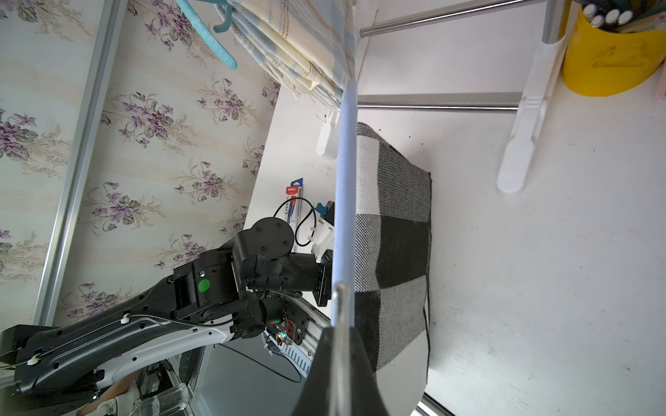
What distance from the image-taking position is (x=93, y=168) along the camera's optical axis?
51.8 centimetres

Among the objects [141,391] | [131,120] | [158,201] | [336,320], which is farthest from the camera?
[141,391]

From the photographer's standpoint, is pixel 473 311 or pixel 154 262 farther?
pixel 154 262

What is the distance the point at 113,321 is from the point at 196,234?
46.6 cm

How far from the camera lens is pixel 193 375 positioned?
81.4cm

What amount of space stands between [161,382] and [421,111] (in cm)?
132.2

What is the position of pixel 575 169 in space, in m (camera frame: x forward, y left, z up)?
(0.312, -0.321, 0.046)

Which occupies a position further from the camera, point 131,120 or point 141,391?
point 141,391

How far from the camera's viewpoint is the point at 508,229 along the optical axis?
1.132ft

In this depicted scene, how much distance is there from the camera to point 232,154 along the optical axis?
0.739 meters

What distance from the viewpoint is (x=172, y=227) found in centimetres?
66.5

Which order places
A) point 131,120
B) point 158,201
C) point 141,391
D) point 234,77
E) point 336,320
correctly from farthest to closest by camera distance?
point 141,391, point 234,77, point 158,201, point 131,120, point 336,320

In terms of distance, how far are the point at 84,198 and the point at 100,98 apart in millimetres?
210

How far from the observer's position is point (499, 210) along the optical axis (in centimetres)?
35.4

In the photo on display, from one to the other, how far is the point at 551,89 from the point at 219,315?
52.7 centimetres

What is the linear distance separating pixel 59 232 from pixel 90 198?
0.274ft

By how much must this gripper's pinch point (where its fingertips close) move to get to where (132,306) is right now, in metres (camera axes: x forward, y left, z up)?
(0.195, 0.254, -0.065)

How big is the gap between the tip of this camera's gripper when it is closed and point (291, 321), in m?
0.523

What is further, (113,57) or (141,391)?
(141,391)

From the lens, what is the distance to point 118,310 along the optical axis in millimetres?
291

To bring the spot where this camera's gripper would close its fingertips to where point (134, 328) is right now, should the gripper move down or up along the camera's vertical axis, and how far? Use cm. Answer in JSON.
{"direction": "down", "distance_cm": 8.9}

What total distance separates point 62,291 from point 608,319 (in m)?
0.978

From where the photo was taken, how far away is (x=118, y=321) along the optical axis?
284mm

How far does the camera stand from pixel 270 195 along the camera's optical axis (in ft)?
2.297

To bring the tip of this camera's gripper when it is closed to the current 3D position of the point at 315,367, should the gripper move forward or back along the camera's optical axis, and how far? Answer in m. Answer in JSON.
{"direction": "back", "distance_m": 0.023}

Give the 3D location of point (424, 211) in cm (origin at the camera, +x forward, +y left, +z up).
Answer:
(37.5, -14.3, -0.7)

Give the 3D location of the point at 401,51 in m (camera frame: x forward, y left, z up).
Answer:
(0.495, -0.141, 0.308)
